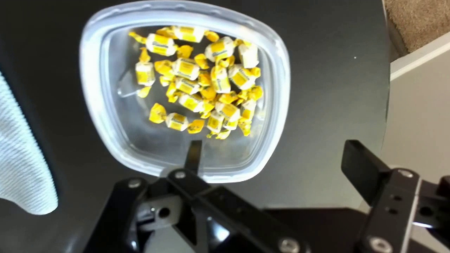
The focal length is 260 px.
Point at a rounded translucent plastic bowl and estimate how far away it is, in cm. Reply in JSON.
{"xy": [147, 146], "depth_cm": 30.7}
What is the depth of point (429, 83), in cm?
98.9
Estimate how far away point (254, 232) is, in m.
0.075
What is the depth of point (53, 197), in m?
0.409
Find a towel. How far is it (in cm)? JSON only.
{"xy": [27, 185], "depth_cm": 38.4}
